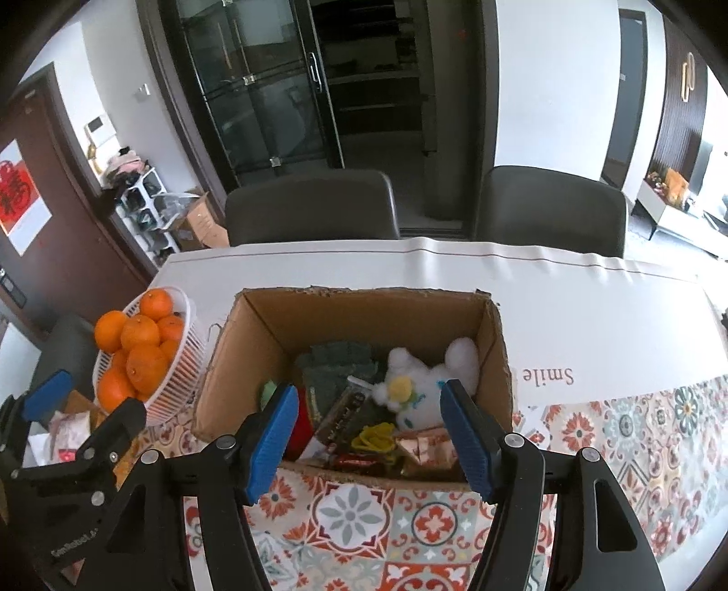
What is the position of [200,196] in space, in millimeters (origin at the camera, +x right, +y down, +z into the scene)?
(-993, -693, 1347)

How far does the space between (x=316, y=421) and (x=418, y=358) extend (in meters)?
0.125

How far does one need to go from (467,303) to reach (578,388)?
0.234 m

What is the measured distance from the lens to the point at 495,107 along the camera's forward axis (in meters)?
0.826

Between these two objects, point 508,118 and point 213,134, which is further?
point 213,134

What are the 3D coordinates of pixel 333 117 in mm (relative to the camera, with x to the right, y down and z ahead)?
(-161, -918, 1076)

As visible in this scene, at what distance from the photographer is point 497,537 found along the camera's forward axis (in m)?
0.038

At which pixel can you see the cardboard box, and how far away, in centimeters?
[255,359], 27.8 centimeters

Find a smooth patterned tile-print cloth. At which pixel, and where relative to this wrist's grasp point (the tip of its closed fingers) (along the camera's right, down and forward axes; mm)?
(355, 514), offset (-15, 184, 121)

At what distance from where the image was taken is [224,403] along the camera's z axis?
0.219 meters

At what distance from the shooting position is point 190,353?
0.349 meters

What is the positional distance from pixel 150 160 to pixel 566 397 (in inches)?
82.35

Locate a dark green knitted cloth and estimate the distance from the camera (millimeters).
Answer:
[337,363], 283 millimeters

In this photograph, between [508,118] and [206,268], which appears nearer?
[206,268]

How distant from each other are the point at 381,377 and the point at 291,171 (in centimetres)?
141.7

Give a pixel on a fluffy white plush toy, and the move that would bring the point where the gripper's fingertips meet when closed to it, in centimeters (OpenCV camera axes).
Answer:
(428, 386), offset (5.5, 3.2, 12.2)

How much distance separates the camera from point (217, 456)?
6.3 centimetres

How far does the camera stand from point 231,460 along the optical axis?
0.211 feet

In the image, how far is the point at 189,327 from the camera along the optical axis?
34.7cm

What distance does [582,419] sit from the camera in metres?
0.262
